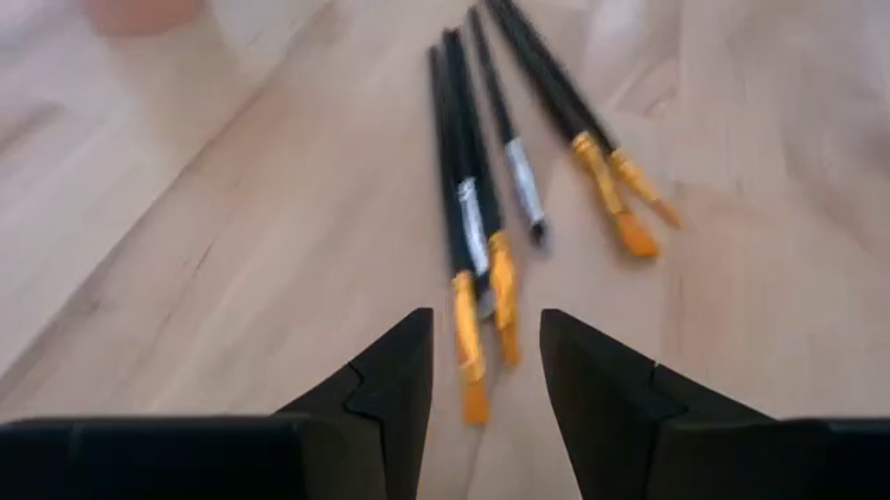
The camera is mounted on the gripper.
Q: Point the gripper at the gold ferrule at column 470, row 359: going by the camera picture, up or down?
A: down
Q: From the tips of the fingers, how far forward along the approach axis is the thin dark-handled paintbrush at column 634, row 236 (m)? Round it.
A: 0.06
Q: Give me the side offset to the thin dark-handled paintbrush at column 634, row 236, measured from the fingertips. In m, please. Round it. Count right as positive.
A: 0.06
Q: If the end effector travels 0.048 m straight along where it's pointed, does it stop short of the gold ferrule at column 470, row 359? Yes or no?
A: No.
